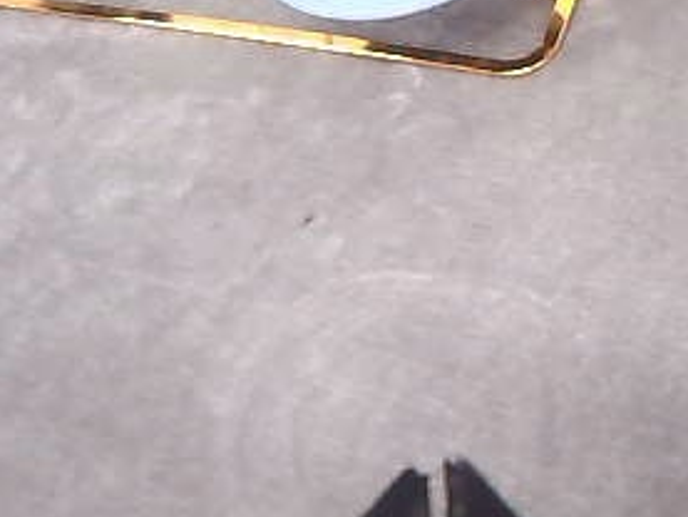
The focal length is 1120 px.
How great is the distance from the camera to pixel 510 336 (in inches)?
11.20

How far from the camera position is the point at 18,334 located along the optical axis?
332 millimetres

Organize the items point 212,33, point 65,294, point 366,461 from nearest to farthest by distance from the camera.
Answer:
1. point 366,461
2. point 65,294
3. point 212,33

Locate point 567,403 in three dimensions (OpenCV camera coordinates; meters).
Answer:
(0.054, 0.035, 0.269)

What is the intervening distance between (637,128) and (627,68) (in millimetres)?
23

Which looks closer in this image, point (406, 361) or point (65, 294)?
point (406, 361)

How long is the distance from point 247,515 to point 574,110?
0.14m

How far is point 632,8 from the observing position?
0.33m

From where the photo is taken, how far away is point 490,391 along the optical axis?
27.8 cm

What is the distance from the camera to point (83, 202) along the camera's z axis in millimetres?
354

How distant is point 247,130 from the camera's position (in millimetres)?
352

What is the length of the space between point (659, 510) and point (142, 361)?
144 mm

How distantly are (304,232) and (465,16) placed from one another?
9.0 centimetres

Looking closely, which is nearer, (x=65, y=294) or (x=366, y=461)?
(x=366, y=461)

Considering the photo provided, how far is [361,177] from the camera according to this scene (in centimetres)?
32.8

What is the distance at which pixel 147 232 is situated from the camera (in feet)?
1.12

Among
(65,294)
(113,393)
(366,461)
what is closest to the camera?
(366,461)

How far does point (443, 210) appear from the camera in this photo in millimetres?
312

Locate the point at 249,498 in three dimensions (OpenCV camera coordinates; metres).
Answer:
(-0.023, 0.059, 0.281)

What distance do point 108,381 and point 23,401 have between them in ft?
0.08

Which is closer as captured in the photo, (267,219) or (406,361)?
(406,361)

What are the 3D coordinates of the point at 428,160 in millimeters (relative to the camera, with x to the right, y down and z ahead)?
(25, -29, 324)

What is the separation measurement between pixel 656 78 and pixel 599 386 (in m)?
0.10
